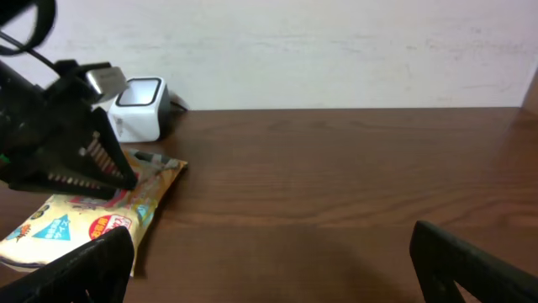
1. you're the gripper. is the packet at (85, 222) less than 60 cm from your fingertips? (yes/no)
yes
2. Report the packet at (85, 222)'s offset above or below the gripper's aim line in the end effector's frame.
11.6 cm down
